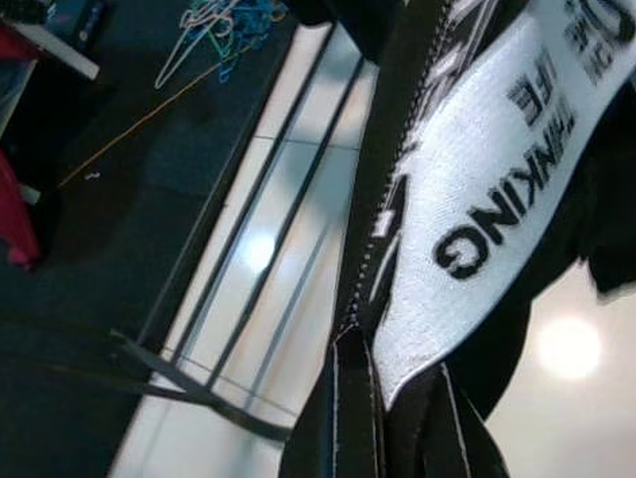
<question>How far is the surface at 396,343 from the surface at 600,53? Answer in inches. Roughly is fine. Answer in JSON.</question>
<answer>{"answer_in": 4}</answer>
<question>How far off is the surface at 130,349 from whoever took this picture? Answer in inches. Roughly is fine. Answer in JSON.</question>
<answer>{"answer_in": 44}</answer>
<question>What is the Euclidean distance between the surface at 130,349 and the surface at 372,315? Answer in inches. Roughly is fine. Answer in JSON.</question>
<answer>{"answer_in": 43}</answer>
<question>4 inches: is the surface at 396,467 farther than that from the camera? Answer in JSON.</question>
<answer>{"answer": false}</answer>
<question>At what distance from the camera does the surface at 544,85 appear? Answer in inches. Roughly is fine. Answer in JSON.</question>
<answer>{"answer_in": 5}</answer>
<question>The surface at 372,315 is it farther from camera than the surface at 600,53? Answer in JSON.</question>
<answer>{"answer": false}</answer>
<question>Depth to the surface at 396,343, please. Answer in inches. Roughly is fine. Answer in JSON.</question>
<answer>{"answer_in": 3}</answer>
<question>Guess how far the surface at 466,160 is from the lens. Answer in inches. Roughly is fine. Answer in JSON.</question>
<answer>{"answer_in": 4}</answer>
